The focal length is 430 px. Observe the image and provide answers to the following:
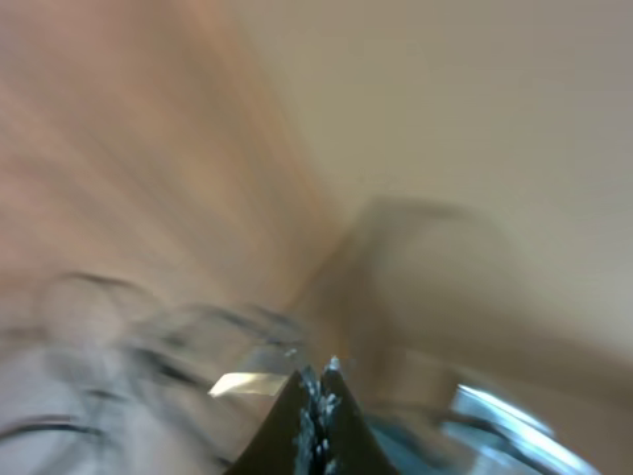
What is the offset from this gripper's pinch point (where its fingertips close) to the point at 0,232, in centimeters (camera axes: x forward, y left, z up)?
(24.7, 25.2, 3.8)

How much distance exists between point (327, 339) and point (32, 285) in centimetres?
50.2

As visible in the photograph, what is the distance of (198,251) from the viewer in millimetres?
508

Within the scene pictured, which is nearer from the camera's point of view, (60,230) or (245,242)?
(60,230)

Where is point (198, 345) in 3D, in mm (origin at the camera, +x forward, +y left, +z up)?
(521, 143, -130)

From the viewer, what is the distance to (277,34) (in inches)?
19.60

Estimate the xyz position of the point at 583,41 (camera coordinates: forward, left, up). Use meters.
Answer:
(0.363, -0.231, 0.169)

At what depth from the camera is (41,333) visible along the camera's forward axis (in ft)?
1.22

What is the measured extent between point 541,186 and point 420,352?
0.67 metres

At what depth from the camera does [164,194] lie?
18.25 inches

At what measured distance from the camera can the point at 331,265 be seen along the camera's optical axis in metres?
0.76

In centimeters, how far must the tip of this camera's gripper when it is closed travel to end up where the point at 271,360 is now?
56.9

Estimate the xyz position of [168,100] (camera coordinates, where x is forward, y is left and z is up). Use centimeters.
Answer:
(45.6, 15.8, 14.5)

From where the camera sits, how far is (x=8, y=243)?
0.35 metres

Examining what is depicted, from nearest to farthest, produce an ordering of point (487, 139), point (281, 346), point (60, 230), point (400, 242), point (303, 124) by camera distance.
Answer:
1. point (60, 230)
2. point (487, 139)
3. point (303, 124)
4. point (281, 346)
5. point (400, 242)

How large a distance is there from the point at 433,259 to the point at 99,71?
1.818 ft

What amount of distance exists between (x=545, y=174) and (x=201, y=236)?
1.348 feet

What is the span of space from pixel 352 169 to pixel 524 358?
56.9cm

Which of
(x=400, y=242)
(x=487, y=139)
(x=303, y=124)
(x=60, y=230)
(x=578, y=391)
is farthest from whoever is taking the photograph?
(x=578, y=391)

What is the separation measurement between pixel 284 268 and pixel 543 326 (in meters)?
0.48

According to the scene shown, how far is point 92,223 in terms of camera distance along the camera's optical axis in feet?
1.32

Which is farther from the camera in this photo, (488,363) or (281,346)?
(488,363)

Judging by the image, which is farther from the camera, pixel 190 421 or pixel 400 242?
pixel 400 242

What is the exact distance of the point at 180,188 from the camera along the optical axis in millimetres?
479

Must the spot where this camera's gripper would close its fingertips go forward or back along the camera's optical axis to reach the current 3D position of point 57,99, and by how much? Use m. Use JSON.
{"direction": "forward", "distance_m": 0.272}

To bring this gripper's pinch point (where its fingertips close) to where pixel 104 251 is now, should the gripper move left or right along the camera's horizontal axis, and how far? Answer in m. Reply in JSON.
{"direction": "left", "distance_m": 0.204}

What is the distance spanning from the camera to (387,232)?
28.53 inches
